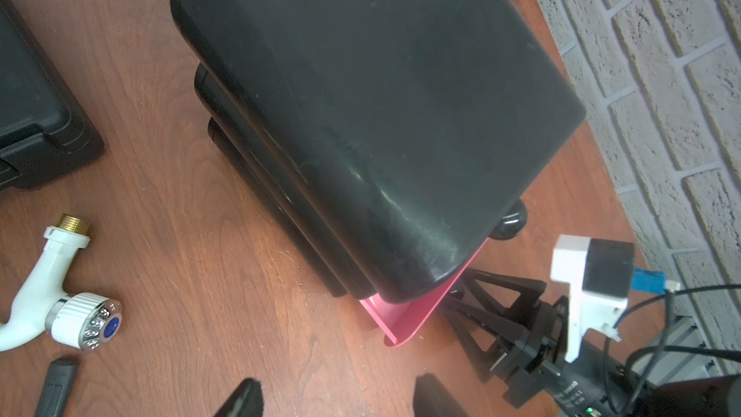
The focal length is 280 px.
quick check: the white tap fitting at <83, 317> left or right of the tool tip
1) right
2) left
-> 2
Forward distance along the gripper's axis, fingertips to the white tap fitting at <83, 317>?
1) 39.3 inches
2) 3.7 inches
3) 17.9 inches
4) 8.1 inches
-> 2
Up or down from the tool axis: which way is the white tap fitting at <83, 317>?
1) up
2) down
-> 2
